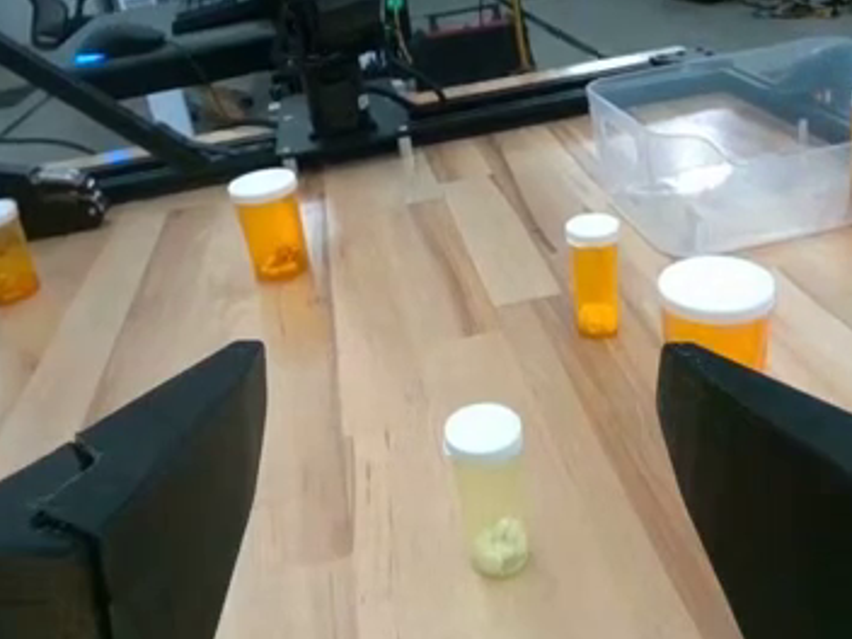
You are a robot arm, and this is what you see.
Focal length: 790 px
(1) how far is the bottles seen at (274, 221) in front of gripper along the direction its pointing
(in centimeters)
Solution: 40.5 centimeters.
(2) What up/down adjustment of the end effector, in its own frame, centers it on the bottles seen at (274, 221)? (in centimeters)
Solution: Down 12.1 centimeters.
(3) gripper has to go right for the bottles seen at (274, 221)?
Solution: No.
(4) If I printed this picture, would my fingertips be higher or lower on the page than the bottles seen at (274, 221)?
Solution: Lower.
